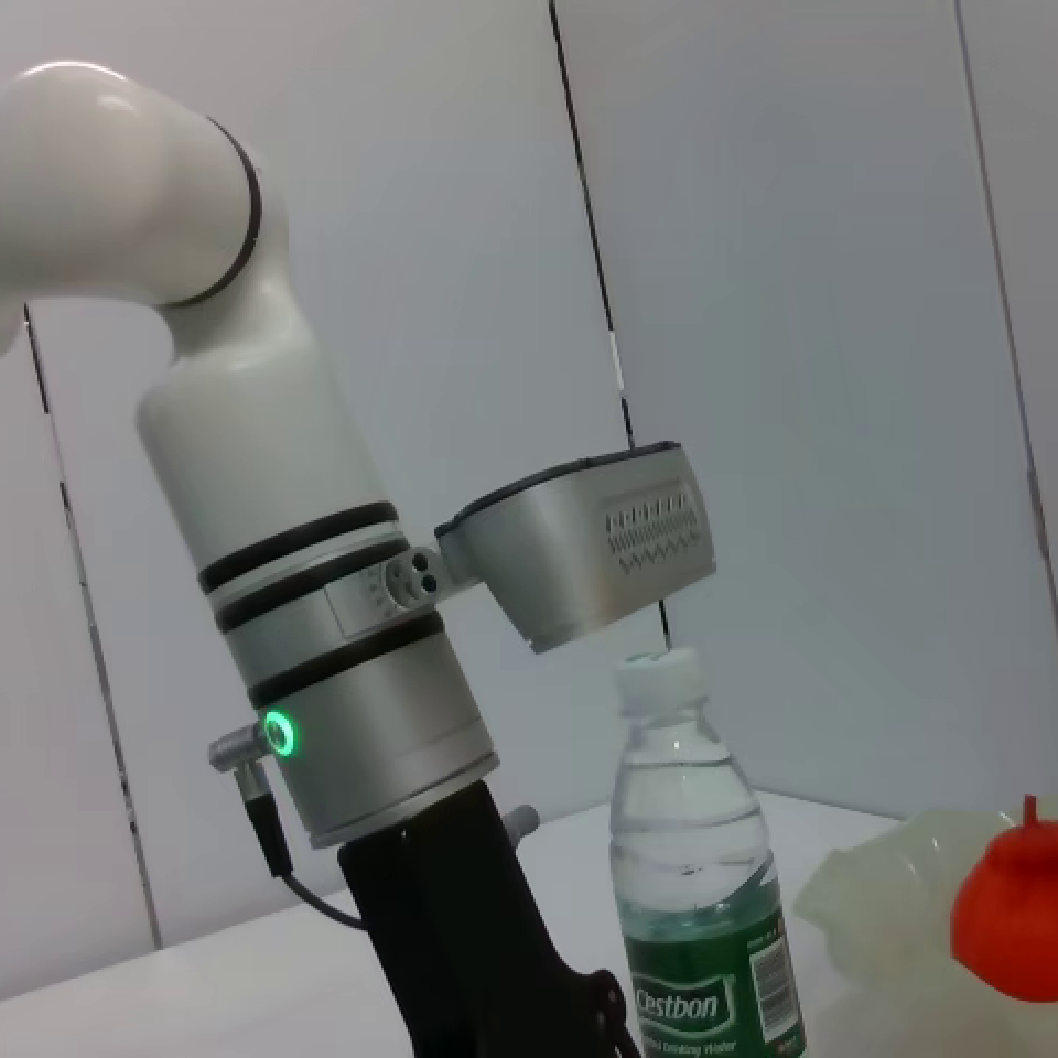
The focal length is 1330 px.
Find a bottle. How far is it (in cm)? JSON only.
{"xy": [697, 891], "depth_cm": 47.1}
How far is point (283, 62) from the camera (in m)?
0.929
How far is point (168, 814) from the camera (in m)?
0.893
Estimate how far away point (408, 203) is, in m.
0.968
